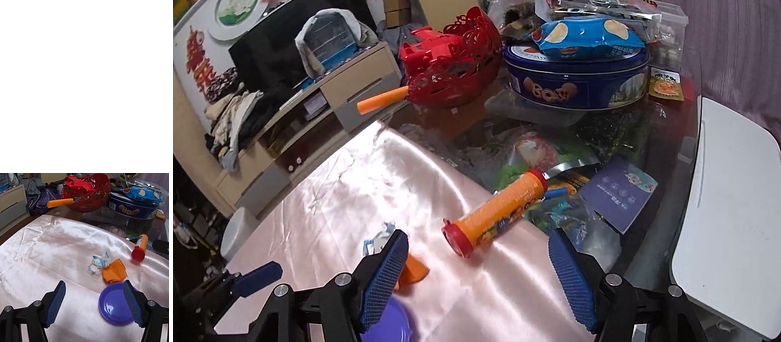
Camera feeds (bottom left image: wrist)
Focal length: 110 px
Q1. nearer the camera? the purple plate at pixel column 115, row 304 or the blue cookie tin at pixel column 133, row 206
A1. the purple plate

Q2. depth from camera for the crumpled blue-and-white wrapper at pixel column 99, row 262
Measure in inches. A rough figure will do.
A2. 9 in

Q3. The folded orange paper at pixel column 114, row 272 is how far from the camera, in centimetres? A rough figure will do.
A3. 20 cm

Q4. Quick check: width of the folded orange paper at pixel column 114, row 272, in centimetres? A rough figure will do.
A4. 5 cm

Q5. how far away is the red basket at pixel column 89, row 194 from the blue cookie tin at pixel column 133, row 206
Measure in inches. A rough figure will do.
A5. 7 in

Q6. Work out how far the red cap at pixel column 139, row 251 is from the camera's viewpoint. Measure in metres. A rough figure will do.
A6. 0.22 m

